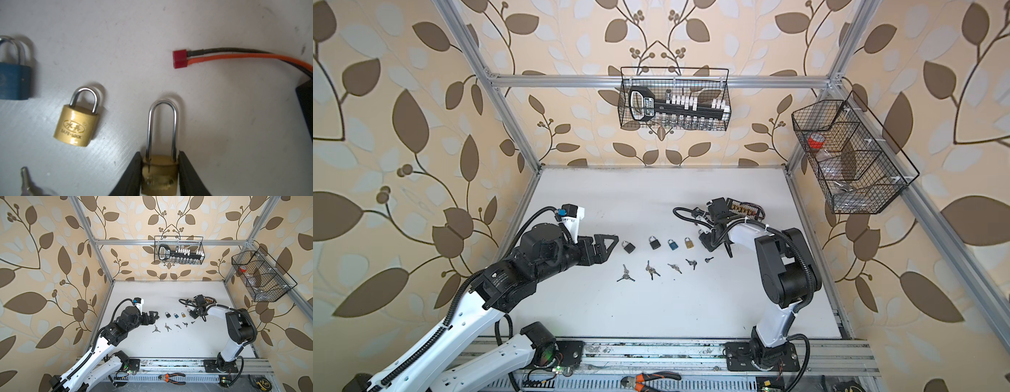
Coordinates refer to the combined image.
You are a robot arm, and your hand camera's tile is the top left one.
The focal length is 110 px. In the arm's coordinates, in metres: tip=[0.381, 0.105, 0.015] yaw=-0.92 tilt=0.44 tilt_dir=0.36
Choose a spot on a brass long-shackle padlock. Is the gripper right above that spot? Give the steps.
Brass long-shackle padlock: at (159, 171)
Where the gripper would land: (159, 158)
Gap right in the picture ≈ -0.001 m
Gap up in the picture ≈ -0.003 m
Picture right, in the arm's axes = (cos(yaw), sin(yaw)) = (cos(-0.92), sin(-0.92)) = (0.606, -0.796)
Picture up, in the arm's axes = (-sin(yaw), cos(yaw)) = (0.796, 0.606)
Move = gap right × picture right + gap up × picture up = -0.001 × (0.606, -0.796) + (-0.003) × (0.796, 0.606) = (-0.003, -0.001) m
Target = tip + move = (0.381, 0.105) + (-0.003, -0.001) = (0.378, 0.104) m
Length of the move = √((-0.003)² + (-0.001)²) = 0.003 m
Lined up (within 0.02 m)? 0.003 < 0.02, so yes
